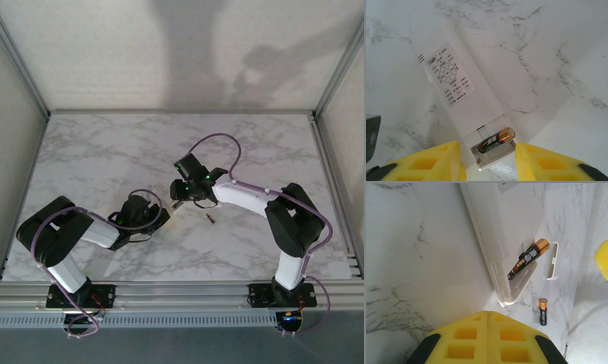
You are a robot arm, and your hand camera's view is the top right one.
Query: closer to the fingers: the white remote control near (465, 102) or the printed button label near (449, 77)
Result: The white remote control
